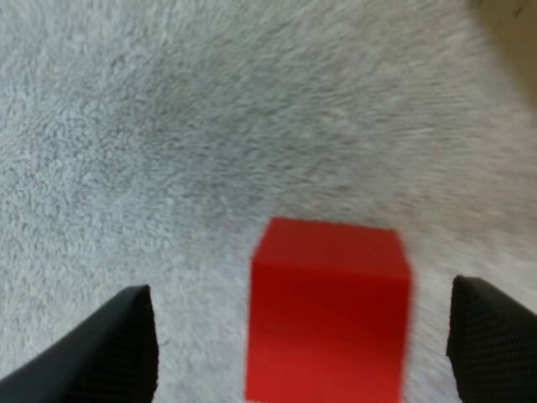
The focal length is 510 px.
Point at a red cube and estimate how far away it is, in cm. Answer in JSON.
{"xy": [325, 306], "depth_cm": 12.3}
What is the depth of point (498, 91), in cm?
14.9
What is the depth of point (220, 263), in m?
0.17
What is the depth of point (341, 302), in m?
0.12
